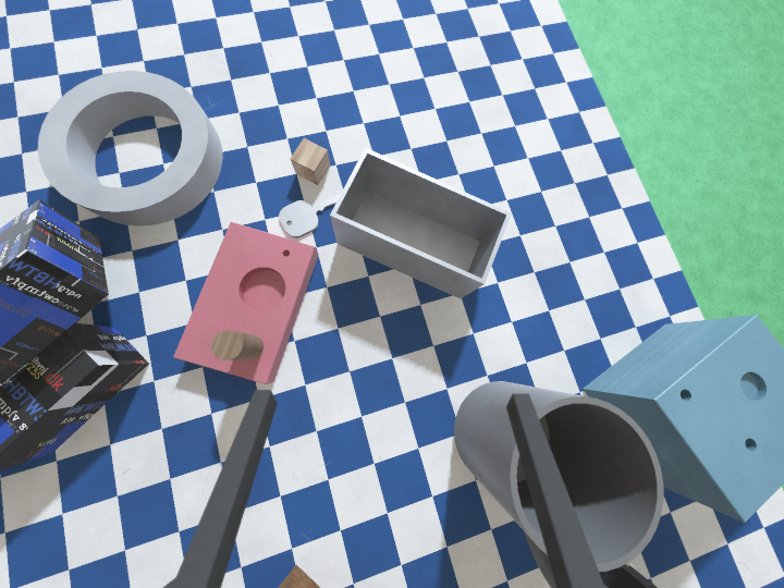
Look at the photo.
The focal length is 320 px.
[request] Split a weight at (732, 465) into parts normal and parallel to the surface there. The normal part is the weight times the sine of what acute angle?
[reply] Roughly 90 degrees
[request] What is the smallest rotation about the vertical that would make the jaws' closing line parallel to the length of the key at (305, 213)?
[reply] Roughly 32 degrees
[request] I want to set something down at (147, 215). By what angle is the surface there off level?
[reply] Roughly 90 degrees
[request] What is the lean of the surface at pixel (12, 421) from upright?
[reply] Roughly 90 degrees
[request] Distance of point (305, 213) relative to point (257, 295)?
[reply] Roughly 7.2 cm
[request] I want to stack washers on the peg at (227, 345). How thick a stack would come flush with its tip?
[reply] Roughly 3.7 cm
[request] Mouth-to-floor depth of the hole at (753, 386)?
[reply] Roughly 0.4 cm
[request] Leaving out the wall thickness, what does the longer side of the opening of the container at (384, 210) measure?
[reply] Roughly 9.9 cm
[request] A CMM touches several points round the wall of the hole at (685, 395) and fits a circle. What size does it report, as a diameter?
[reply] Roughly 0.7 cm
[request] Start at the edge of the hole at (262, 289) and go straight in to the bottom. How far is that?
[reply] Roughly 1.0 cm
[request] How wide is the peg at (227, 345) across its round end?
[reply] Roughly 1.6 cm
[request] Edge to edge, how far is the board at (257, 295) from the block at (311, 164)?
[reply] Roughly 5.4 cm
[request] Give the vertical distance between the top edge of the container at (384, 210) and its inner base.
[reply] Roughly 4.9 cm
